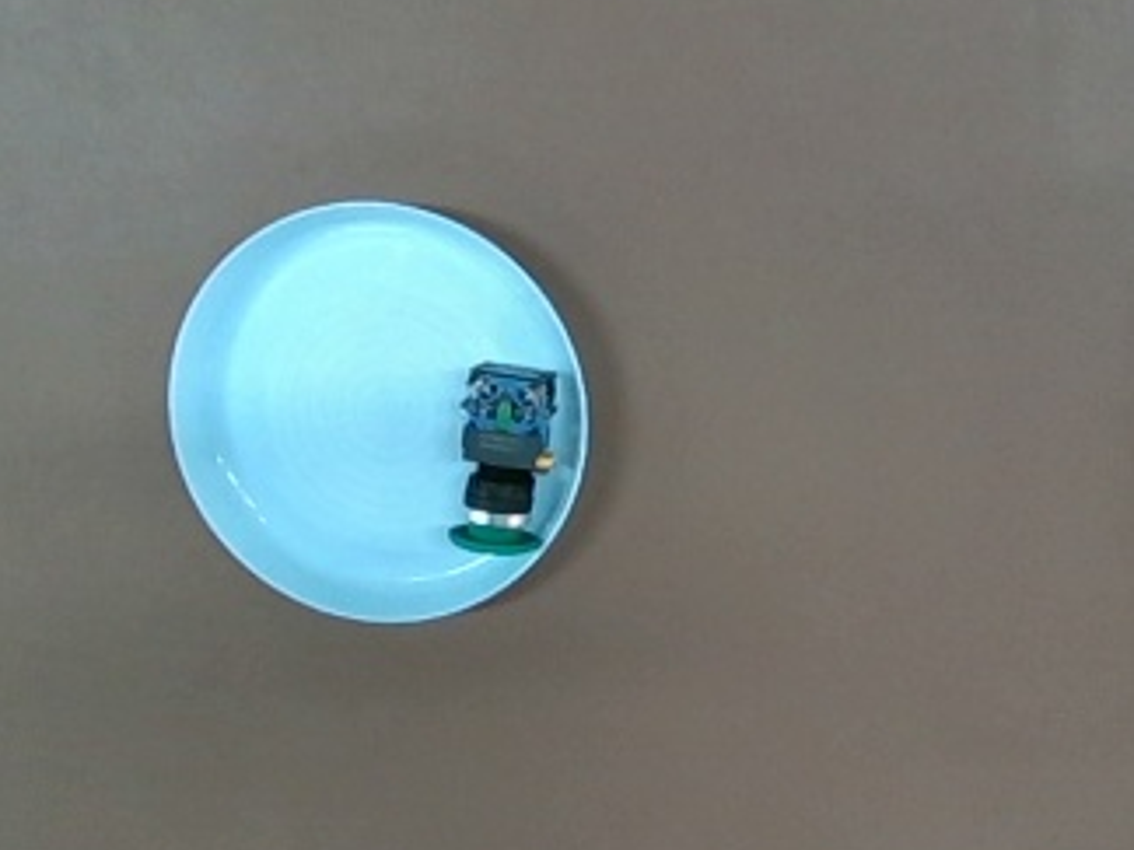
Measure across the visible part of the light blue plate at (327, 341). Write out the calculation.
Real size ~ 18.4 cm
Edge pixels: (378, 204), (378, 620)
Apparent size = 620 - 204 = 416 px
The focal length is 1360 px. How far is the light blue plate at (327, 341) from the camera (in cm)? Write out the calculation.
Distance = focal length * real size / apparent size = 1360 * 18.4 / 416 = 60.2 cm
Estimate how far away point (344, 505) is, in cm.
61.1
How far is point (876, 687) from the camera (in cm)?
60.8
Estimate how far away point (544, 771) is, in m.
0.628
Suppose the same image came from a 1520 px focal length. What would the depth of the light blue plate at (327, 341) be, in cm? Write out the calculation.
Distance = focal length * real size / apparent size = 1520 * 18.4 / 416 = 67.2 cm
